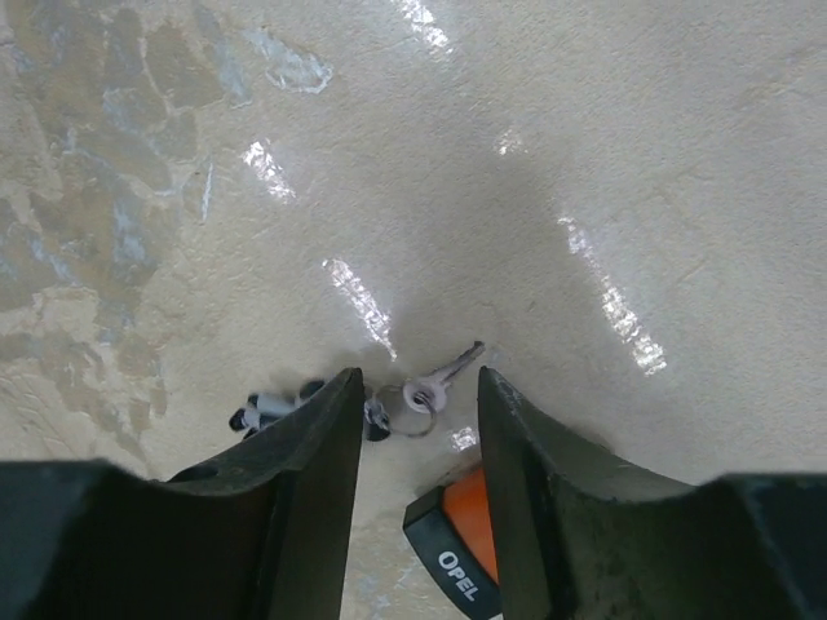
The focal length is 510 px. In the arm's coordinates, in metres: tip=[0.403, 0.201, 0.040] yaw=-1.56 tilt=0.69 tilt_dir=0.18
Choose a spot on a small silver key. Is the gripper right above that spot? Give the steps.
Small silver key: at (445, 377)
Spot straight below the gripper: (430, 354)
Error right in the image ≈ 0.005 m
Error up in the image ≈ -0.009 m
Image right, in the arm's axes = (cos(yaw), sin(yaw)) = (cos(-1.56), sin(-1.56)) = (0.011, -1.000)
Image up, in the arm's axes = (-sin(yaw), cos(yaw)) = (1.000, 0.011)
Move = error right × image right + error up × image up = 0.005 × (0.011, -1.000) + (-0.009) × (1.000, 0.011) = (-0.009, -0.005) m
Target = tip + move = (0.403, 0.201) + (-0.009, -0.005) = (0.394, 0.196) m
Length of the move = √((-0.009)² + (-0.005)²) = 0.010 m
Lined up (within 0.02 m)? 0.010 < 0.02, so yes
